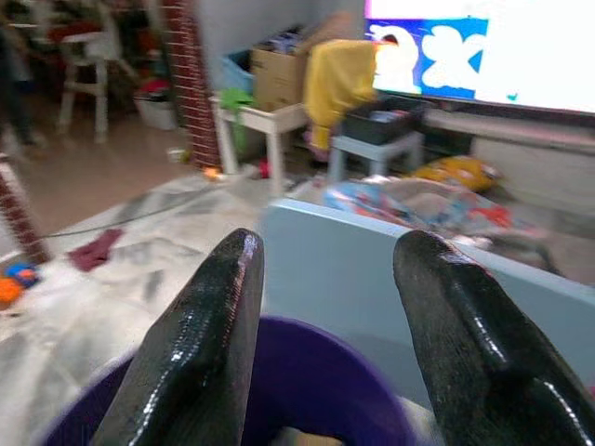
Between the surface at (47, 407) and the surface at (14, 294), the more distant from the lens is the surface at (14, 294).
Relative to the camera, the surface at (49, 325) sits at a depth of 1041 mm.
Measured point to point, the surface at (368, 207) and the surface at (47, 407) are 897 mm apart.
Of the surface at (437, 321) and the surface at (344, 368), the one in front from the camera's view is the surface at (437, 321).
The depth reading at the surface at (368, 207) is 960 mm.
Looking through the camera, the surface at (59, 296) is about 1134 mm away.
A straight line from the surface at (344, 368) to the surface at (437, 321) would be 247 mm long.
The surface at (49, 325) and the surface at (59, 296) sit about 117 mm from each other.
